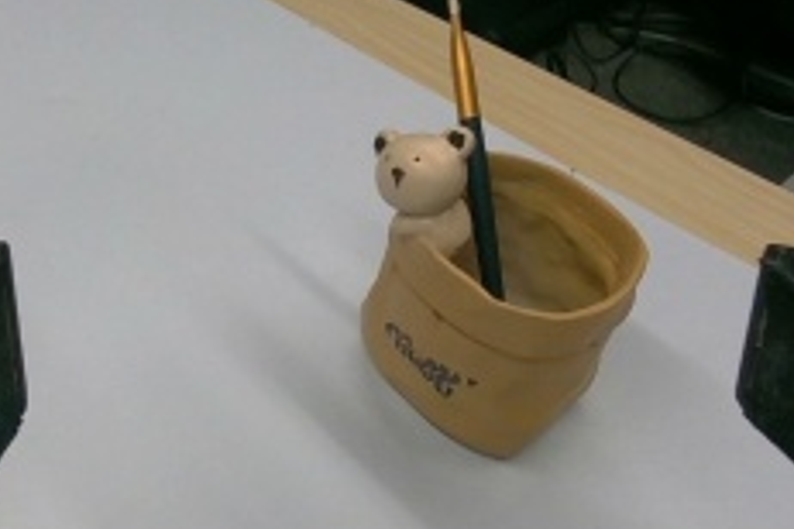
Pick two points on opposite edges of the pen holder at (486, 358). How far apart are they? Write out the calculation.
Real size ≈ 9.4 cm
Opposite edges: (404, 397), (601, 200)
Size in pixels = √((601 - 404)² + (397 - 200)²) = 279 px
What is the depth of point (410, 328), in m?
0.245
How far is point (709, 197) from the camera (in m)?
0.396
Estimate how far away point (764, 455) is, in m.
0.260
